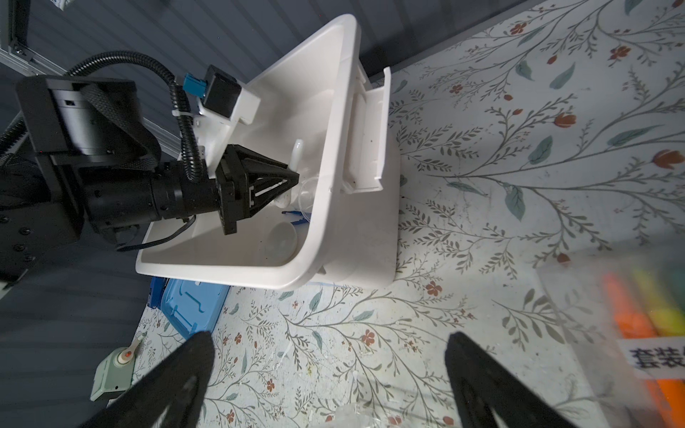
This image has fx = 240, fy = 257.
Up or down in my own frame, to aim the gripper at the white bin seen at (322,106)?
up
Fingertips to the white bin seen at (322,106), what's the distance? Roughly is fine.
0.27 m
